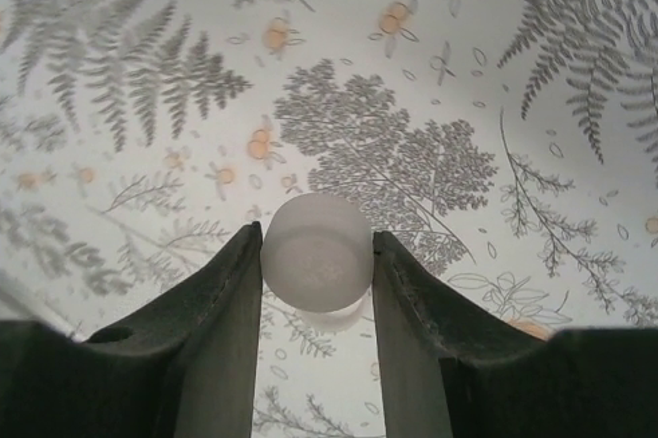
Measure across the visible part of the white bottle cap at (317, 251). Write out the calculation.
Physical size ≈ 3.3 cm
Endpoints: (317, 193), (317, 314)
Apparent size = 314 − 193 = 121 px
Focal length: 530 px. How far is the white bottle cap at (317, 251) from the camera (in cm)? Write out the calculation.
Distance from the camera = focal length × physical size ÷ apparent size = 530 × 3.3 ÷ 121 = 14.5 cm
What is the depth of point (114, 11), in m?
0.299
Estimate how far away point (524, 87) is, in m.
0.259
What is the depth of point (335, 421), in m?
0.301
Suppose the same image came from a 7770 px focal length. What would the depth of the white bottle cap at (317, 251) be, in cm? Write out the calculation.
Distance from the camera = focal length × physical size ÷ apparent size = 7770 × 3.3 ÷ 121 = 211.9 cm
